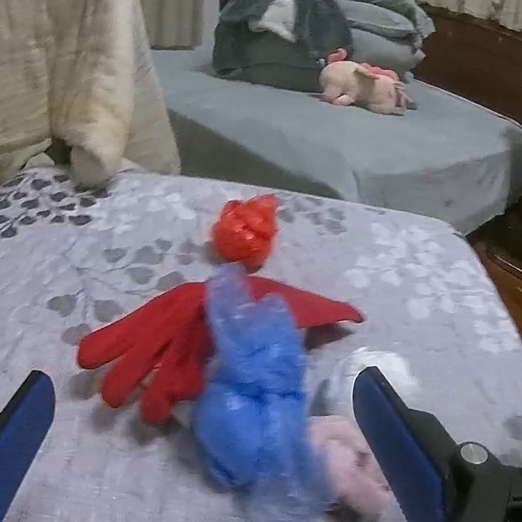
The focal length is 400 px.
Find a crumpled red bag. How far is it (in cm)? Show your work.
Pixel: (247, 224)
Opposite edges: (217, 218), (275, 238)
Apparent span = √((275 - 217)² + (238 - 218)²) = 61 px
Physical span ≈ 5.2 cm
Distance from the camera = focal length · physical span / apparent span = 400 · 5.2 / 61 = 34.1 cm
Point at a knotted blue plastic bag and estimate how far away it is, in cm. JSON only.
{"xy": [257, 404], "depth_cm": 18.2}
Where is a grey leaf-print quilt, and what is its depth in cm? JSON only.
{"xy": [48, 286], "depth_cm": 30.4}
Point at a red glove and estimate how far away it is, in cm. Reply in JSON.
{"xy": [153, 345], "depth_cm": 20.4}
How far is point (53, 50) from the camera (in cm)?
42.9
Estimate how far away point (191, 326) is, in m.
0.207
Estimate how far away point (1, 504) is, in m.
0.071
